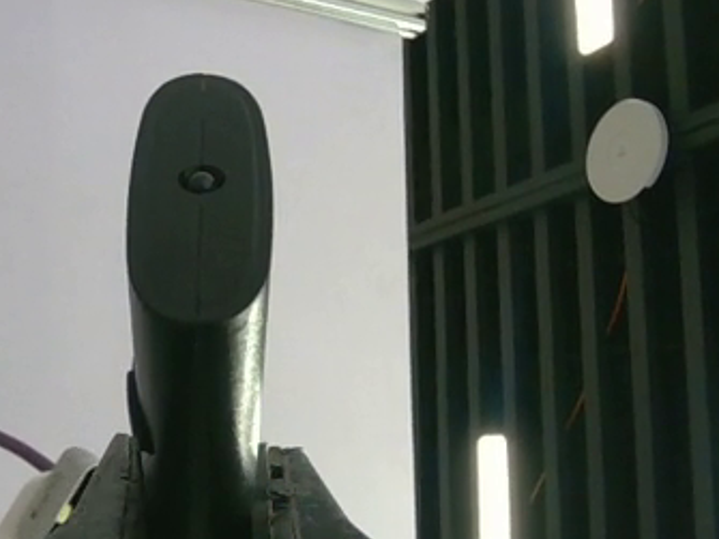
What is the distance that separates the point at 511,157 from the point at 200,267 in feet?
8.339

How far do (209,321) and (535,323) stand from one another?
2.501 metres

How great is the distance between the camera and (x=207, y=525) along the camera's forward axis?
4.18 inches

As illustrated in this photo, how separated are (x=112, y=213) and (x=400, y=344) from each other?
363mm

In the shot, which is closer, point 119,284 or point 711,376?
point 119,284

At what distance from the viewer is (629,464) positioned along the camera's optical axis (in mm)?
2291

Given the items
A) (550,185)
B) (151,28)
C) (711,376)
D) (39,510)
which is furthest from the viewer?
(550,185)

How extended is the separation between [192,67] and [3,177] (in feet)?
0.798

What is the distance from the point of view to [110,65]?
3.089 feet

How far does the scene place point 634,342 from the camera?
2.192 metres

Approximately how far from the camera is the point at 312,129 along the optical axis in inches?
41.82

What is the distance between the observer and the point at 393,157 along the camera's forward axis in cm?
111.8

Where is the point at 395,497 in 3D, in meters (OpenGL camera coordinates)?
(0.038, -0.254, -1.032)

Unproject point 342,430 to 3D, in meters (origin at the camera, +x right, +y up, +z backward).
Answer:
(-0.021, -0.176, -1.011)

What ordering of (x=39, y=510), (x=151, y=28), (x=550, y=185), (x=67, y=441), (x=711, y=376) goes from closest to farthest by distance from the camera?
1. (x=39, y=510)
2. (x=67, y=441)
3. (x=151, y=28)
4. (x=711, y=376)
5. (x=550, y=185)

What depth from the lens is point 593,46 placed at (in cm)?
238.0

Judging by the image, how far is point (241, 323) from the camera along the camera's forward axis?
0.287ft

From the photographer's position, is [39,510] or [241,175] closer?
[241,175]

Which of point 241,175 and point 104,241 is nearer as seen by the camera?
point 241,175

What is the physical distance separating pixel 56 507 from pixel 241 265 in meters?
0.258

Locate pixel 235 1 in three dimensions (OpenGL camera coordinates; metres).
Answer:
(-0.141, 0.294, -1.036)

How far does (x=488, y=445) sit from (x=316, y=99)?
5.575ft

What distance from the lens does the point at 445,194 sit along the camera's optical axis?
2.805 m
